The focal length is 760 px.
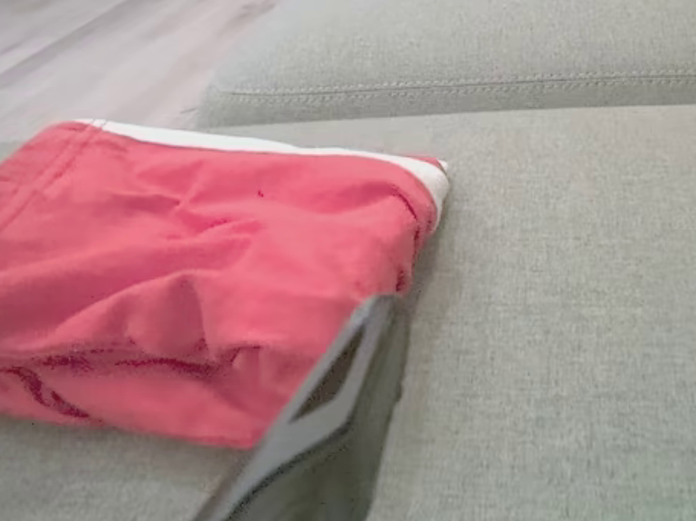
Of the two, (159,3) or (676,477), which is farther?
(159,3)

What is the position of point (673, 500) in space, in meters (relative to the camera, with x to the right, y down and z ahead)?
(0.082, 0.063, 0.181)

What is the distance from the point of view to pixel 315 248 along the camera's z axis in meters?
0.238

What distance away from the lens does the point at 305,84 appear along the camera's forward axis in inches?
24.12

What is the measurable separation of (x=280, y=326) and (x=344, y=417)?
4.78 inches

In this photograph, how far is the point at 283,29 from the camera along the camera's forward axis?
2.232ft

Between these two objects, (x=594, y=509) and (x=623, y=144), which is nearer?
(x=594, y=509)

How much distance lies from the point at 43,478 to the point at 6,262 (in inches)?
2.80

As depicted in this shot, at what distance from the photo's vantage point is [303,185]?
0.930 feet

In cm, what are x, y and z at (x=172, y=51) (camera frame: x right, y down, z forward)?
(-39.8, -49.4, 192.2)

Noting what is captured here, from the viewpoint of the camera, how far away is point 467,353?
239 millimetres

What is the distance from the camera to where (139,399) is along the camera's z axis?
0.740ft

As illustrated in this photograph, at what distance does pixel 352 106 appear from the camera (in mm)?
596

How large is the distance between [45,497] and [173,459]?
3.4 cm

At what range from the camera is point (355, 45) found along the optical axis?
62.5cm

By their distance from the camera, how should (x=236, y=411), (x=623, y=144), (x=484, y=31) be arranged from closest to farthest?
(x=236, y=411)
(x=623, y=144)
(x=484, y=31)

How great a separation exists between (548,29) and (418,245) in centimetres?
37.8

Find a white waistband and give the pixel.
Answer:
(416, 167)
